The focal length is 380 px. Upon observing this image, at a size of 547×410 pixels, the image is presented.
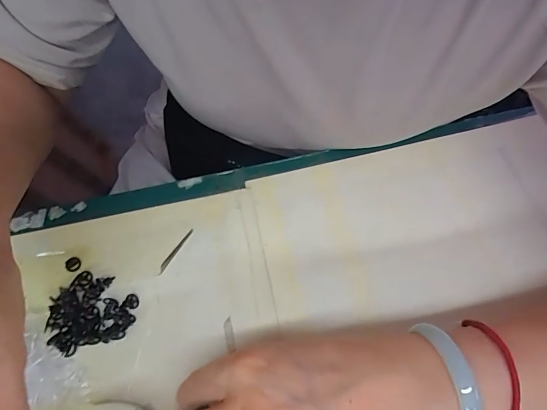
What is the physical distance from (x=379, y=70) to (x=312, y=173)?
0.345 ft

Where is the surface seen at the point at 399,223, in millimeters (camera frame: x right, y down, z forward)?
(98, 14, 296)

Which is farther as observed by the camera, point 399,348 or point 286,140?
point 286,140

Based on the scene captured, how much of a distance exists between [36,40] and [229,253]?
0.213 metres

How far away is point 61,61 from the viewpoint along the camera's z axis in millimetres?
303

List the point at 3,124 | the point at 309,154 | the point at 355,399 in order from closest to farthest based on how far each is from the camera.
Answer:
the point at 355,399, the point at 3,124, the point at 309,154

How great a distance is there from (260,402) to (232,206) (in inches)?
6.22

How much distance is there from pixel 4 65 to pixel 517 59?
34.8 cm

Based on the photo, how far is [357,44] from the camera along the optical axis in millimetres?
213

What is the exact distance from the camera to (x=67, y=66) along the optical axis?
309mm

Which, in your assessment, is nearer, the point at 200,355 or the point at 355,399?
the point at 355,399

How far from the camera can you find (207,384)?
0.644ft

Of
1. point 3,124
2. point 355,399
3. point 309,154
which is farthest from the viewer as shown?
point 309,154

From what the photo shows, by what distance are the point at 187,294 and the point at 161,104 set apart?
12.87 inches

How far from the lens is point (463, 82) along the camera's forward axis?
233mm

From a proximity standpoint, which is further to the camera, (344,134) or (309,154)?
(309,154)

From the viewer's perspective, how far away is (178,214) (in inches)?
11.83

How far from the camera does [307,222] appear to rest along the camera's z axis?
29.7cm

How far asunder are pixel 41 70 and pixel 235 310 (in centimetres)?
24.2

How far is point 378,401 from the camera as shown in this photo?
7.09 inches

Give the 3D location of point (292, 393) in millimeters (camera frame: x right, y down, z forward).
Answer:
(9, 86, 176)

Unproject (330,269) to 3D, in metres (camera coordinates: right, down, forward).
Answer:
(0.041, 0.047, 0.280)

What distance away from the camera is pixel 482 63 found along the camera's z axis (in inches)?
8.51
